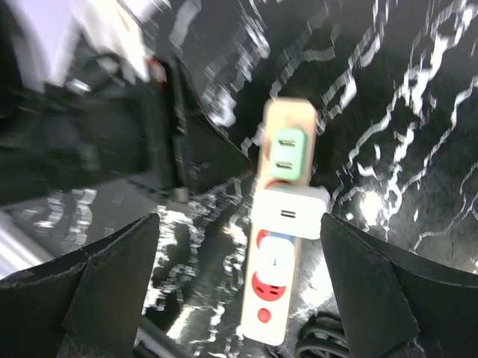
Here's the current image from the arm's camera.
Is the gap between the fingertips and the white plug at column 286, row 209 smaller than 0.2 m? Answer yes or no. -> Yes.
What lateral correction lines the TCP up with the green plug at column 287, row 147? -> 0.038 m to the right.
